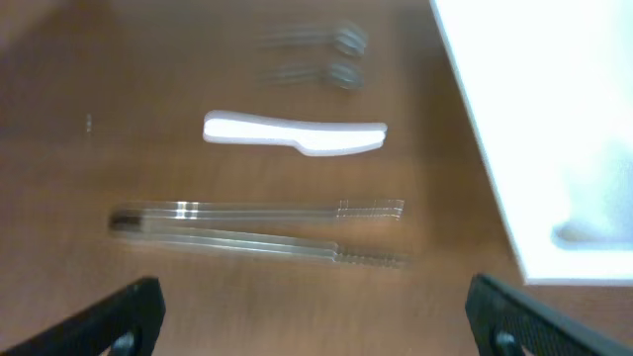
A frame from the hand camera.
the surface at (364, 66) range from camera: 352 mm.
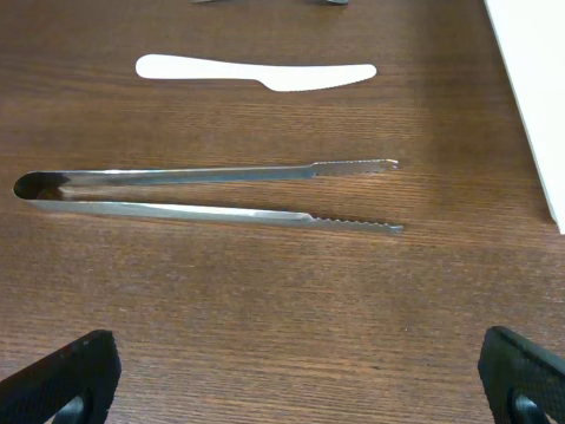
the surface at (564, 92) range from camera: 224 mm.
